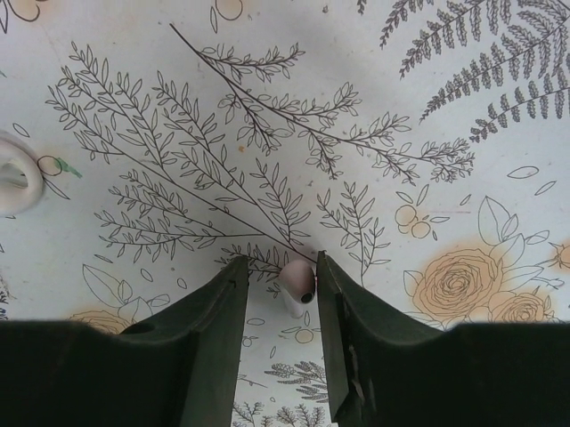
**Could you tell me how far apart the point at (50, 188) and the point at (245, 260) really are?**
80 mm.

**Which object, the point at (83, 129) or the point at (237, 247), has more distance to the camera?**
The point at (237, 247).

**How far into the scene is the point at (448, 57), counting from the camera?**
120 mm.

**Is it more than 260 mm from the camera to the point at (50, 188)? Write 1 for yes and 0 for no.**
0

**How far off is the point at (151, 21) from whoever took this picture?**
111 mm.

